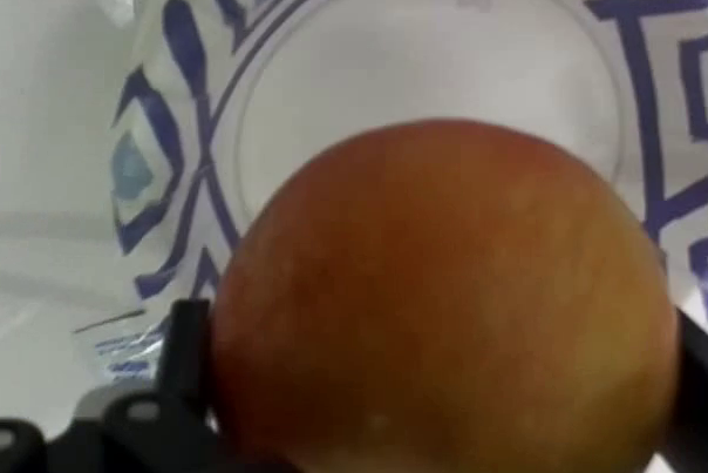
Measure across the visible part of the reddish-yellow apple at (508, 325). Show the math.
True size ≈ 7.1 cm
Edges: (213, 325), (676, 325)
Size in the image = 676 - 213 = 463 px
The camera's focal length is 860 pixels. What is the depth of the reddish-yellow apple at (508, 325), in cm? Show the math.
Depth = focal length · true size / size in the image = 860 · 7.1 / 463 = 13.2 cm
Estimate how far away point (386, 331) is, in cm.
12.3
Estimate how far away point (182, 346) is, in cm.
13.9
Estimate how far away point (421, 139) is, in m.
0.137
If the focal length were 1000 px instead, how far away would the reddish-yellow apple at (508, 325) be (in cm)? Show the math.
Depth = focal length · true size / size in the image = 1000 · 7.1 / 463 = 15.3 cm
